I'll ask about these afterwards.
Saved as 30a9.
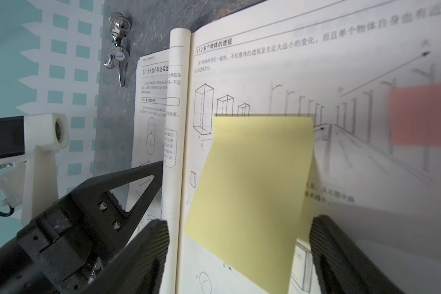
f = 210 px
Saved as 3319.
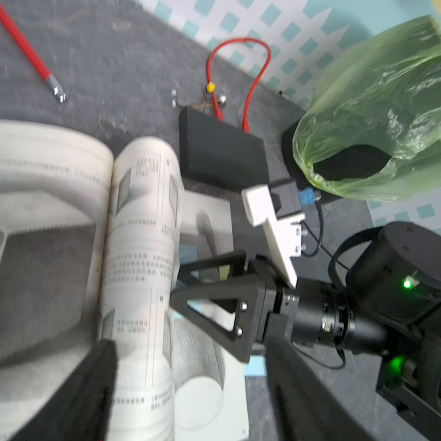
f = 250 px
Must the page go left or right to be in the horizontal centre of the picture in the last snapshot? right
